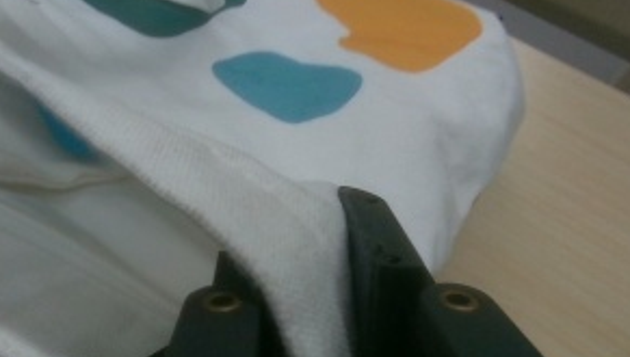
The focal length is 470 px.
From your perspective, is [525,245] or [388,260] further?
[525,245]

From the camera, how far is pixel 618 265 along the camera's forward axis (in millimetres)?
305

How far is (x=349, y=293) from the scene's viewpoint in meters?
0.086

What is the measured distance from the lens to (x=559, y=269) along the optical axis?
11.30 inches

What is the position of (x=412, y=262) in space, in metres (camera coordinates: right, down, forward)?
(0.015, 0.013, 0.076)

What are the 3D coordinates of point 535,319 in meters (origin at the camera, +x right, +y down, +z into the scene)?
(0.114, 0.074, 0.255)

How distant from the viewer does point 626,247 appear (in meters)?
0.319

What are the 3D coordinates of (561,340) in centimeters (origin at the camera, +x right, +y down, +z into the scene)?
(12.5, 8.3, 25.0)

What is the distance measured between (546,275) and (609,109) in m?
0.244

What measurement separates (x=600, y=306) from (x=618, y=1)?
1.402 metres

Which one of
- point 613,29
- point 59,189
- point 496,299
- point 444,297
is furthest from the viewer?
point 613,29

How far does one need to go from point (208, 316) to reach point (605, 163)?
398 mm

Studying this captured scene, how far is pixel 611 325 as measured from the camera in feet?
0.880

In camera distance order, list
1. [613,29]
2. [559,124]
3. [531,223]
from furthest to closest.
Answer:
[613,29] → [559,124] → [531,223]

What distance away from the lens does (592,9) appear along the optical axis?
1.423 m

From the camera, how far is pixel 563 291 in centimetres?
27.6

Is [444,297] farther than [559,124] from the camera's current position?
No

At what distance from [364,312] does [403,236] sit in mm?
15

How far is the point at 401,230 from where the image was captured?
0.087m

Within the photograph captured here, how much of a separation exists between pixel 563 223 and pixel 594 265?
3.1 cm

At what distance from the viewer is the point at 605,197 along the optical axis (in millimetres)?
352

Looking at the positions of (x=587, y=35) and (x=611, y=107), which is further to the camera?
(x=587, y=35)

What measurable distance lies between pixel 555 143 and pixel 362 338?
0.358 m
